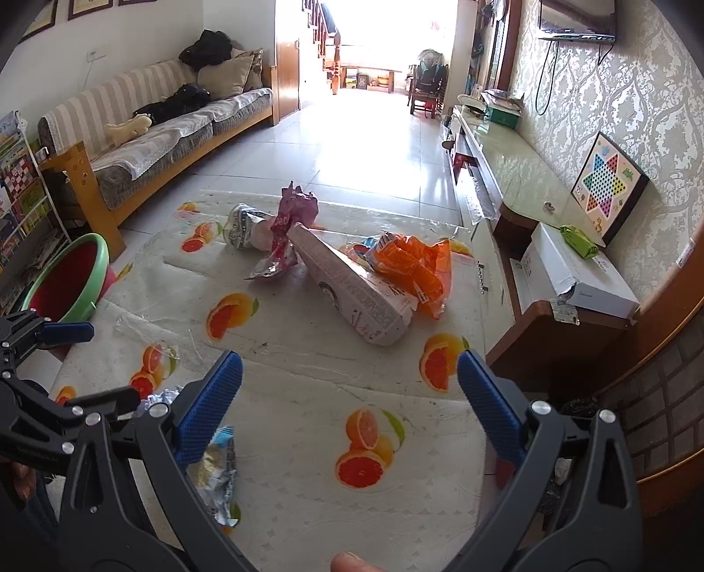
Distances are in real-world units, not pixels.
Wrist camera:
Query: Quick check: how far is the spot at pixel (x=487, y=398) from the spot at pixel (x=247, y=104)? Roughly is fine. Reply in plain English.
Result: The direct distance between the spot at pixel (x=487, y=398) and the spot at pixel (x=247, y=104) works out to 2.15 m.
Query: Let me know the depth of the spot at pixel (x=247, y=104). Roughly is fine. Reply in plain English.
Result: The spot at pixel (x=247, y=104) appears at a camera distance of 1.60 m.
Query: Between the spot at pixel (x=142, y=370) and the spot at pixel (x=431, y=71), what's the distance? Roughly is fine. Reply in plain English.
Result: The segment joining the spot at pixel (x=142, y=370) and the spot at pixel (x=431, y=71) has a length of 3.39 m.
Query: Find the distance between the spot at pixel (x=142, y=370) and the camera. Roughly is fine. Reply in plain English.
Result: Along the camera's viewing axis, the spot at pixel (x=142, y=370) is 0.23 m out.
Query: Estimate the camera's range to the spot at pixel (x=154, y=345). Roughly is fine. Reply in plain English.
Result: The camera's distance to the spot at pixel (x=154, y=345) comes out to 0.25 m.
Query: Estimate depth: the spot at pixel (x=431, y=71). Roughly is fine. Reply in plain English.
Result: From the viewpoint of this photo, the spot at pixel (x=431, y=71) is 2.31 m away.
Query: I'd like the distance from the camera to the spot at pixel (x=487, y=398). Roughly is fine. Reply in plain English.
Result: The estimated depth of the spot at pixel (x=487, y=398) from the camera is 0.08 m.
